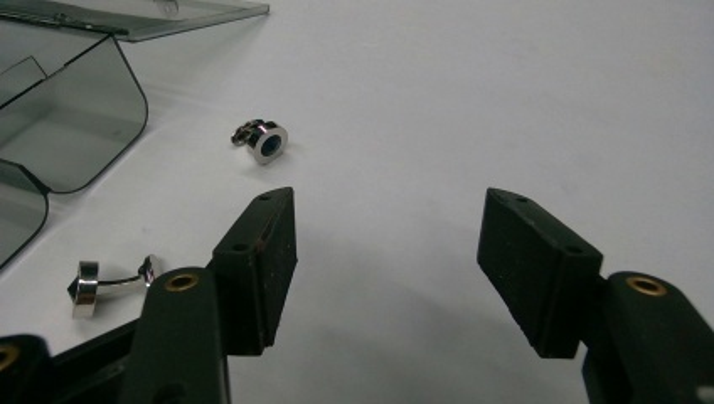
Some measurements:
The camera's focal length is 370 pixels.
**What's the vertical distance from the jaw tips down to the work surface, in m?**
0.021 meters

